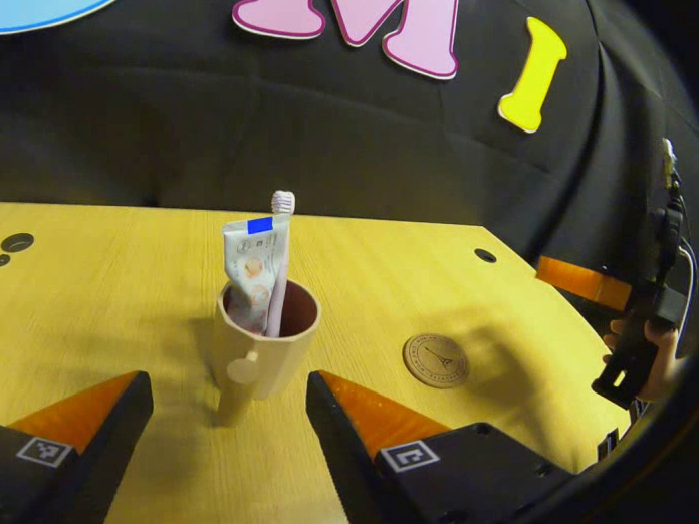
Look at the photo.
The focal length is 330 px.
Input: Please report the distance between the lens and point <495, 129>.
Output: 51.8 centimetres
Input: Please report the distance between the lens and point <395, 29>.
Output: 32.6 centimetres
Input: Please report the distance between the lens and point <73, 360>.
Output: 18.7 centimetres
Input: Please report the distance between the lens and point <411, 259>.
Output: 52.3 centimetres
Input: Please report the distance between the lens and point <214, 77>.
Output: 30.0 centimetres
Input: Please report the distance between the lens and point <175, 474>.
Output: 15.8 centimetres
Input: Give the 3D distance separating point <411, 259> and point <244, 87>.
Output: 37.7 centimetres
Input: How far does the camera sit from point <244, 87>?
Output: 32.6 centimetres
